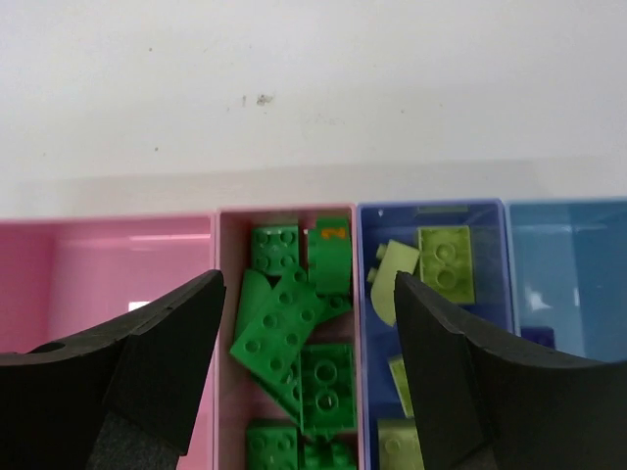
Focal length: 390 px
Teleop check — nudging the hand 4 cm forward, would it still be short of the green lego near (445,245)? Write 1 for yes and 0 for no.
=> 1
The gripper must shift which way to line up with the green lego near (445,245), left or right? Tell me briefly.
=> Aligning the TCP with the green lego near (445,245) requires a shift to the right.
